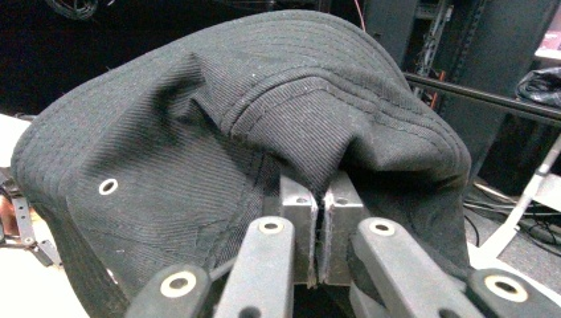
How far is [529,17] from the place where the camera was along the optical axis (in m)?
1.202

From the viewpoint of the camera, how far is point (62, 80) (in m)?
0.997

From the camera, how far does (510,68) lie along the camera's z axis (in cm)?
127.9

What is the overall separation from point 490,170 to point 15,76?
2418mm

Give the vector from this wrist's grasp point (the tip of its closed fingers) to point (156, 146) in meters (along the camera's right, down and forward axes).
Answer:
(-0.058, -0.012, 0.003)

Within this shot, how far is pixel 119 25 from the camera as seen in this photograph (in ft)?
3.395

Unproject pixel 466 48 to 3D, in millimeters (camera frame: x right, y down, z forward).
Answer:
(1040, -616, 1593)

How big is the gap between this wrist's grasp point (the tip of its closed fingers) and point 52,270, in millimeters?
430

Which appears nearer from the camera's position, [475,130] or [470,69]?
[475,130]

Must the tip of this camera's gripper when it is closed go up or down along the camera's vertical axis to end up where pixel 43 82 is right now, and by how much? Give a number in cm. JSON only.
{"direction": "up", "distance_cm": 26.3}

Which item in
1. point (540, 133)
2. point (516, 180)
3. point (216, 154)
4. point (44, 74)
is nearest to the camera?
point (216, 154)

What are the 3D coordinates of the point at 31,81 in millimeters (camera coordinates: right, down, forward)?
(-823, -255, 944)

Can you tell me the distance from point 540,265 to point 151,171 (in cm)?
192.1

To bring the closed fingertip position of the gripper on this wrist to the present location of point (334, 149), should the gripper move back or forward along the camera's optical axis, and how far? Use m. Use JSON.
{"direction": "back", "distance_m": 0.027}

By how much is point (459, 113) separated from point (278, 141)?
5.803 ft

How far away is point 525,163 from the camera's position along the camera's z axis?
1651 millimetres

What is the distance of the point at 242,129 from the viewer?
0.300 ft

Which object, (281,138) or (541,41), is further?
(541,41)

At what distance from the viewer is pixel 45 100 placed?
98.9 centimetres

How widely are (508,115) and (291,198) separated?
4.954ft

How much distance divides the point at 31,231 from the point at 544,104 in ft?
4.321

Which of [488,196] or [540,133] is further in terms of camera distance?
[488,196]

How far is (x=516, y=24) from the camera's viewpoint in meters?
1.268

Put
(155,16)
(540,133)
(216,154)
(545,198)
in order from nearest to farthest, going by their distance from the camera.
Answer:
(216,154), (155,16), (545,198), (540,133)

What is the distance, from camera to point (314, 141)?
0.087m

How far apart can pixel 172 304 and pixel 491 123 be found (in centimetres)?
154.6

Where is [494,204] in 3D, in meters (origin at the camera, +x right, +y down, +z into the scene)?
(1.312, 0.281, 1.748)
